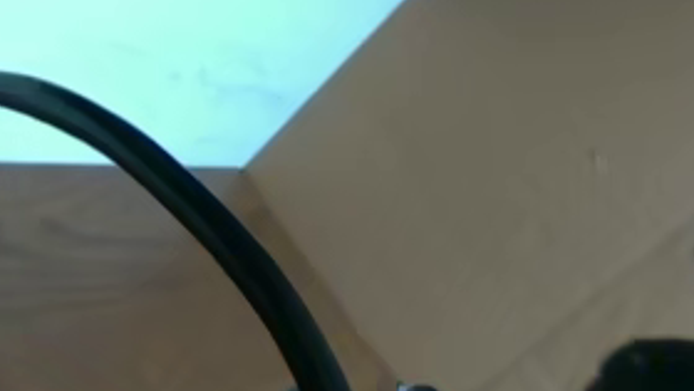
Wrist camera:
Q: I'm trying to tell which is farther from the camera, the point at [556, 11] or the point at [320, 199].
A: the point at [320, 199]
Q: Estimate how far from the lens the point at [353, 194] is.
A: 103.0 cm
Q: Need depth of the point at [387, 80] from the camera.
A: 100.2 cm
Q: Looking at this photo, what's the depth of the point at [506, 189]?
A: 94.2 cm
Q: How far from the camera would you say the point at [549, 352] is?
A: 92.8 cm
